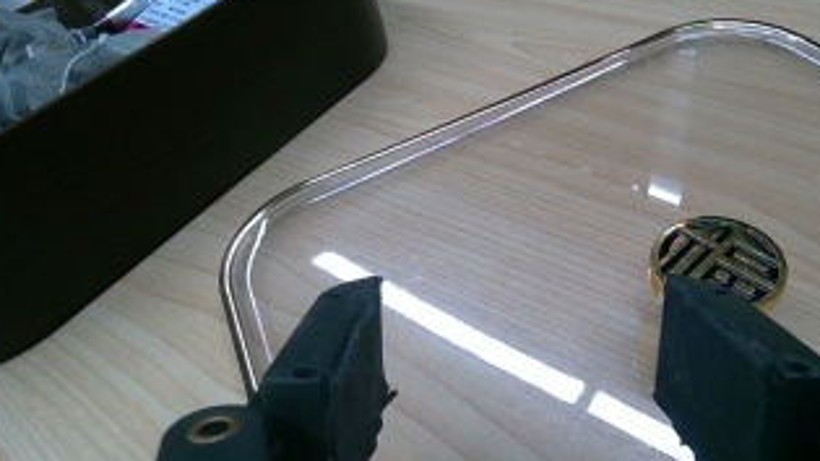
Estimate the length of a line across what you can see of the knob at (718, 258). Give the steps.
True size ~ 3.3 cm
Endpoints: (651, 248), (787, 269)
Size in the image = sqrt((787 - 651)**2 + (269 - 248)**2) = 138 px
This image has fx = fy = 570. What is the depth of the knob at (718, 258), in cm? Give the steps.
Distance from the camera = focal length * true size / size in the image = 570 * 3.3 / 138 = 13.6 cm
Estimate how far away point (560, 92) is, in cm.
24.8
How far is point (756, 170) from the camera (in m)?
0.203
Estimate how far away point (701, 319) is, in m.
0.084
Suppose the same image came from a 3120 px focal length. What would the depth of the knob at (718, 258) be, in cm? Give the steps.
Distance from the camera = focal length * true size / size in the image = 3120 * 3.3 / 138 = 74.6 cm
